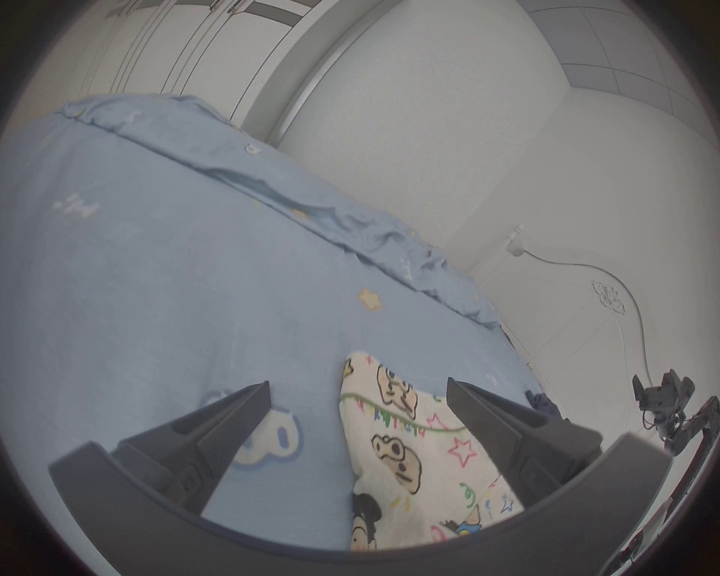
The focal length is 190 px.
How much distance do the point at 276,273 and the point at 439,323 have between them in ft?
0.993

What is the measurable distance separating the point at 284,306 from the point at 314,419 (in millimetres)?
87

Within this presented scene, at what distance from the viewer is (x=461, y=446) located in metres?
0.124

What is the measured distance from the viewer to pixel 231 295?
124 millimetres

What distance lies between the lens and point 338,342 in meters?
0.158

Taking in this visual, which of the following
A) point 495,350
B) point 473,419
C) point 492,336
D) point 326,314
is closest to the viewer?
point 473,419

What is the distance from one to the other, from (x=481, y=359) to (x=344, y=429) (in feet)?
1.239

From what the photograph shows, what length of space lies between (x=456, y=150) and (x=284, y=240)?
1554 mm

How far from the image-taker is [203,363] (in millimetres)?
81

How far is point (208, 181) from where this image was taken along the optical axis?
21.1 centimetres

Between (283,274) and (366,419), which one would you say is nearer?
(366,419)

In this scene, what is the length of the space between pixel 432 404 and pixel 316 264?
199 mm

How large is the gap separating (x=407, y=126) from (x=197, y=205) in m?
1.391

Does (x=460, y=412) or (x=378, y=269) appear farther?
(x=378, y=269)

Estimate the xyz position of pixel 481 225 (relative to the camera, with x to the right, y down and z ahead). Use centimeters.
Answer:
(98.1, -50.5, 137.4)

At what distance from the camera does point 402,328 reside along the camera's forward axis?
0.246 metres

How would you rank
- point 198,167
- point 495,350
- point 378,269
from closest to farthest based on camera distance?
point 198,167 < point 378,269 < point 495,350

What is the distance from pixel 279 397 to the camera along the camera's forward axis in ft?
0.315

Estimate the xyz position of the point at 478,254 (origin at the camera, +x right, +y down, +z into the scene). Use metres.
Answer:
(0.891, -0.249, 1.310)

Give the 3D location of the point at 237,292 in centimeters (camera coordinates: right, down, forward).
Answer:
(-8.9, 0.3, 12.9)

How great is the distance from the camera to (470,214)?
4.956 ft

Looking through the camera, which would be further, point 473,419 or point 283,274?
point 283,274

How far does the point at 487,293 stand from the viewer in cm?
111.4
